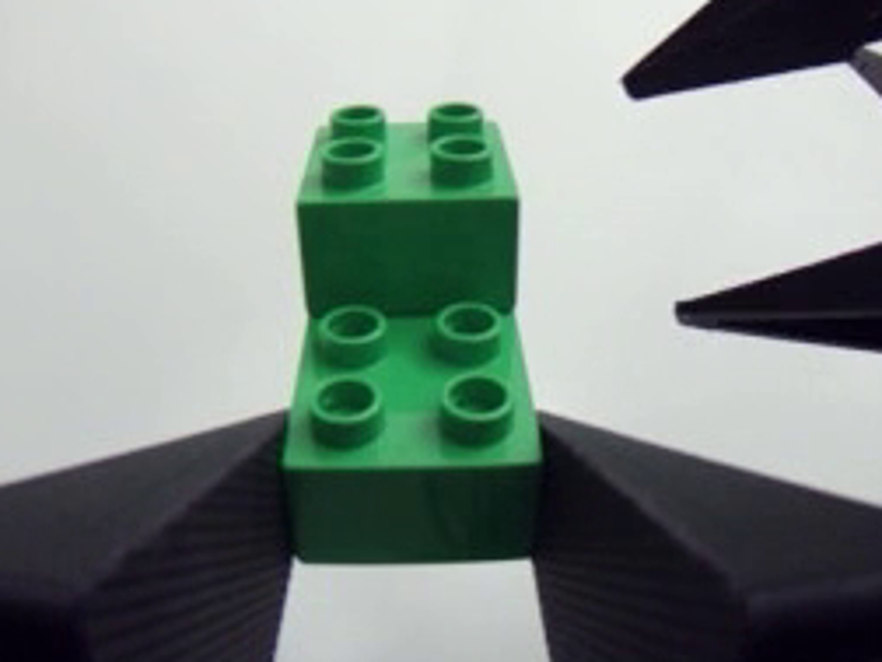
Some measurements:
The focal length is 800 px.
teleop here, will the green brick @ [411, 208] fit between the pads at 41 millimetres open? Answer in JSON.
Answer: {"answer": true}
